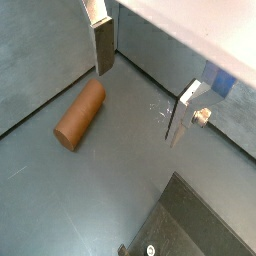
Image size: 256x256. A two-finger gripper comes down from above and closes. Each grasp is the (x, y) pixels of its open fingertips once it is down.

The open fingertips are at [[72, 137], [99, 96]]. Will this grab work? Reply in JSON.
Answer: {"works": false, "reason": "too_narrow"}

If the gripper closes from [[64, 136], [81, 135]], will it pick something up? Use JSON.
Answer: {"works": false, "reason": "too_narrow"}

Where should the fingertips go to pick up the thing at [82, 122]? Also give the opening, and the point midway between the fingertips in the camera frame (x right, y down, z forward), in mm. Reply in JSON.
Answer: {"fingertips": [[52, 136], [94, 134]], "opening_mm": 73, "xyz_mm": [-89, 8, 269]}

